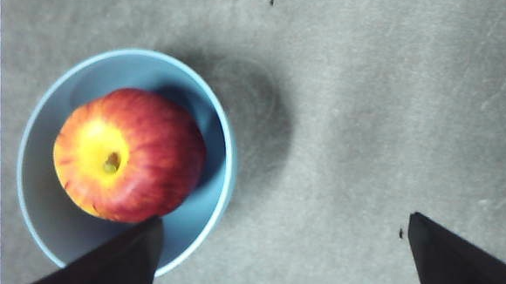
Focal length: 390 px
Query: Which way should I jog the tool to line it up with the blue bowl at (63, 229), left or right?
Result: Left
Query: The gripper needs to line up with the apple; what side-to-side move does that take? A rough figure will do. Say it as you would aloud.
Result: Left eight centimetres
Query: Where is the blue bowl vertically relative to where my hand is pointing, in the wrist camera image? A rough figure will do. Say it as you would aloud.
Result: Down five centimetres
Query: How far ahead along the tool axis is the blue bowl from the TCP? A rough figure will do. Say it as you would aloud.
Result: Seven centimetres
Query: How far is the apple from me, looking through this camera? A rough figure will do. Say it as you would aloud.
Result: Nineteen centimetres
